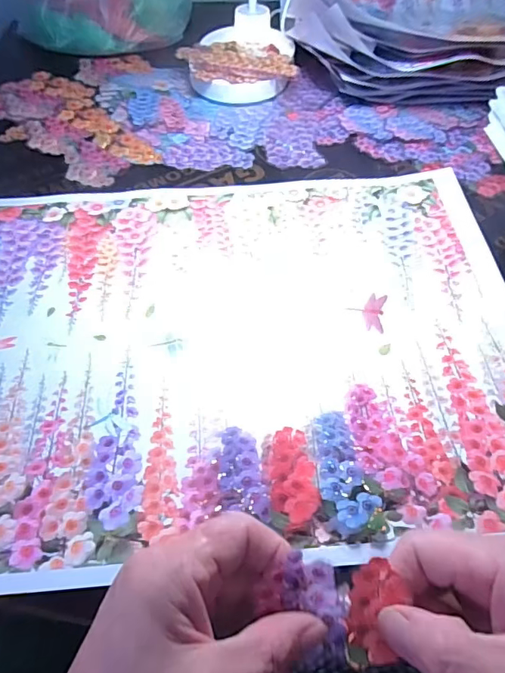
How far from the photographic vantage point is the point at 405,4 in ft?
2.070

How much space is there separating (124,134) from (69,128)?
6.7 centimetres

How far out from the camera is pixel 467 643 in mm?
178

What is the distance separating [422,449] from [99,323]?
0.823 ft

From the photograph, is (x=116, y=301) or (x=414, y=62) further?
(x=414, y=62)

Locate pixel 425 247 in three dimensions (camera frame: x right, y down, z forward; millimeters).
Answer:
(150, -77, 417)

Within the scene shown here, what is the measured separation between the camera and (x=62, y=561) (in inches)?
10.79

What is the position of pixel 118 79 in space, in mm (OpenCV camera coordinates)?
(-164, -315, 591)

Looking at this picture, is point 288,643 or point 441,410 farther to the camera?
point 441,410

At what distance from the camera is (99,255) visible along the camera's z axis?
0.418 m

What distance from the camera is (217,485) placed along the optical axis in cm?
29.5

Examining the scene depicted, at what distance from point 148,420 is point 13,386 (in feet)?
0.336

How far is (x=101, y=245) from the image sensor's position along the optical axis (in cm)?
42.6

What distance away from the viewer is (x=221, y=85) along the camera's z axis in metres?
0.539

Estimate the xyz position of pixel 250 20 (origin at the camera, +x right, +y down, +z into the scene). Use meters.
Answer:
(-0.002, -0.382, 0.583)

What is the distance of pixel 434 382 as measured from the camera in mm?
340

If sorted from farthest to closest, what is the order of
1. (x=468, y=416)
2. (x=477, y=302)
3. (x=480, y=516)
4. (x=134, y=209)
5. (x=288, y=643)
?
(x=134, y=209) > (x=477, y=302) > (x=468, y=416) > (x=480, y=516) > (x=288, y=643)

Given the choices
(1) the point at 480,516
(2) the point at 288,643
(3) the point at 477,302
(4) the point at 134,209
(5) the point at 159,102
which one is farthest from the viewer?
(5) the point at 159,102

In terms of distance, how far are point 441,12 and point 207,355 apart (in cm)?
58.1

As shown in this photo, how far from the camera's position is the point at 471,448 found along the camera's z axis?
311 mm

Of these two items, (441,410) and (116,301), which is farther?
(116,301)

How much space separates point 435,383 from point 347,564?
171mm

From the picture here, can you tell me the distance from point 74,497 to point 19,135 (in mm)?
422
